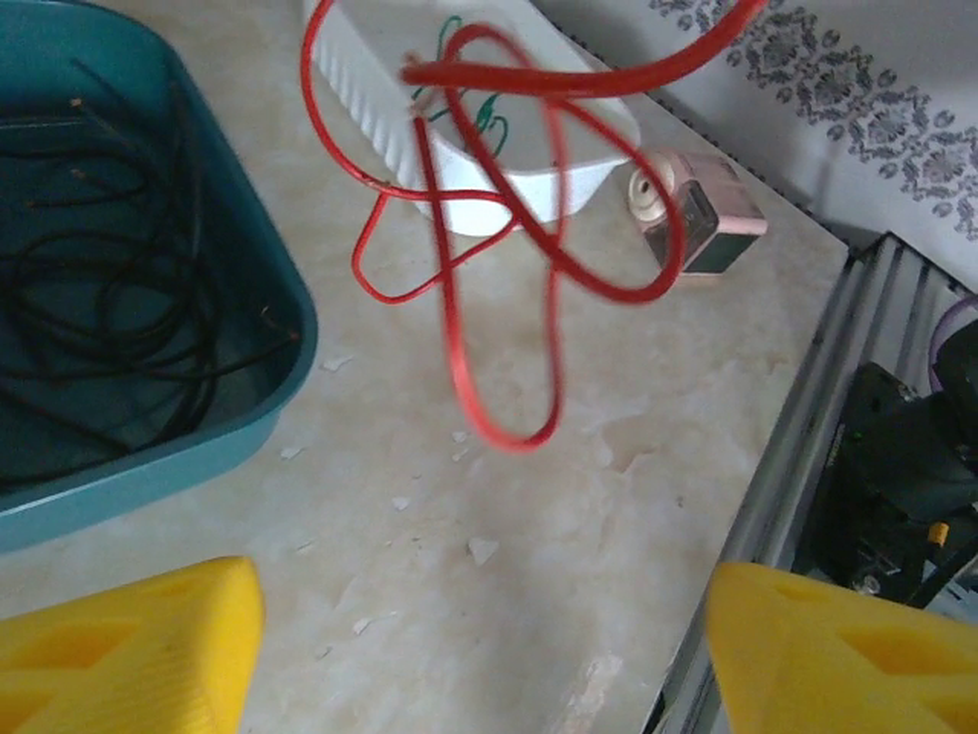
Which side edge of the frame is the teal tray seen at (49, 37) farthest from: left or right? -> right
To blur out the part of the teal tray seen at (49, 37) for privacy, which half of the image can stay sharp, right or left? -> right
